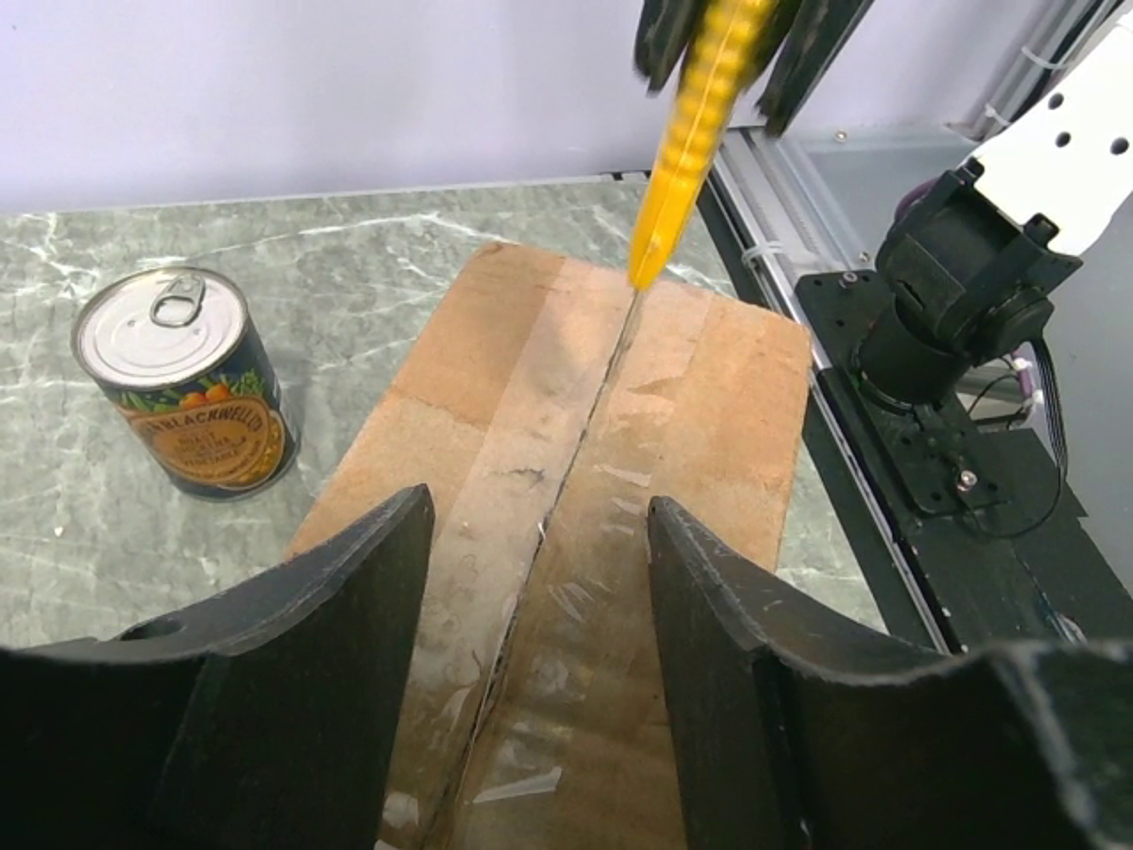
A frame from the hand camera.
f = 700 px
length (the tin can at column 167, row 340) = 12.3 cm
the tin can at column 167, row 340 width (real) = 7.3 cm
